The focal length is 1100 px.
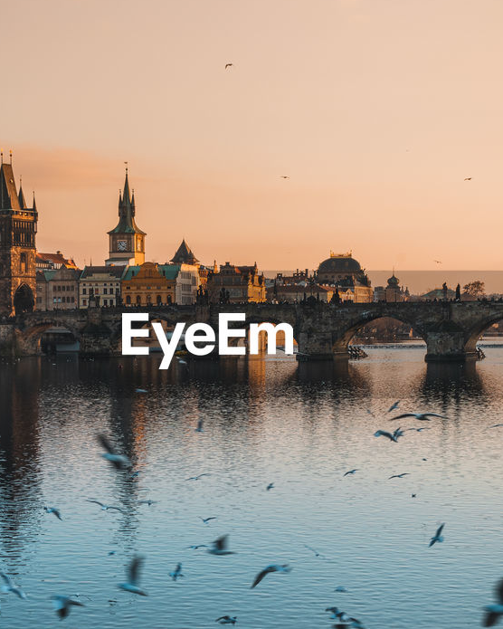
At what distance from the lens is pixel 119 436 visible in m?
67.5

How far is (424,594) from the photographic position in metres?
31.6

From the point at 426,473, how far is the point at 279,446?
12.2 metres

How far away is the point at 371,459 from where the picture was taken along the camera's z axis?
58.9m

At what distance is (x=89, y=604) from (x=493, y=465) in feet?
100

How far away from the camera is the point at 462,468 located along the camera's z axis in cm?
5544

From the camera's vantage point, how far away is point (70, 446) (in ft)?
208

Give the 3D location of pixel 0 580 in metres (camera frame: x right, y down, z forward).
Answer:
(-7.67, 8.14, 33.14)

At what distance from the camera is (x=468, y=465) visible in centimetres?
5626

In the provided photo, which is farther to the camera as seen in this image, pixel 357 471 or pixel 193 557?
pixel 357 471

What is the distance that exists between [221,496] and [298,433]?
2282 centimetres

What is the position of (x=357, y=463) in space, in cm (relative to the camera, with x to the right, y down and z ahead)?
(552, 779, 5706)

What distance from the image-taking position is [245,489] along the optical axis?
1944 inches

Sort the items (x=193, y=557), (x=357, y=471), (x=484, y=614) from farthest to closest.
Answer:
1. (x=357, y=471)
2. (x=193, y=557)
3. (x=484, y=614)

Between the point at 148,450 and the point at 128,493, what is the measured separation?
46.2ft

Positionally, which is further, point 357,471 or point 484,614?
point 357,471

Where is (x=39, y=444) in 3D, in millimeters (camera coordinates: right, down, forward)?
(-12480, 7695, 64017)

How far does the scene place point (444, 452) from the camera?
61.1 metres

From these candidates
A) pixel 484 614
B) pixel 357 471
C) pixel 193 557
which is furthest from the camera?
pixel 357 471

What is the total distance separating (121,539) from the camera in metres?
38.7

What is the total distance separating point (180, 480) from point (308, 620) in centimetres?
2301

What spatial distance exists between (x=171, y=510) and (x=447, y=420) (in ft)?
122
